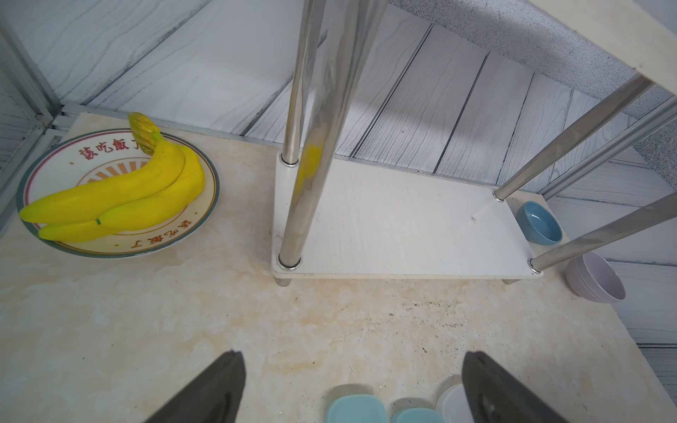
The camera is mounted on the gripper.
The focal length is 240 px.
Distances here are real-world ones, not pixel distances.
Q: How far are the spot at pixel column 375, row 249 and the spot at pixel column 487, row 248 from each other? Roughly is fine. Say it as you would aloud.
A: Two hundred twenty-eight millimetres
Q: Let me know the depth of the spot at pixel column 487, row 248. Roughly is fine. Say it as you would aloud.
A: Four hundred twenty-five millimetres
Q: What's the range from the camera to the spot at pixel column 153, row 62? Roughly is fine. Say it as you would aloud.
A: Three hundred forty-four millimetres
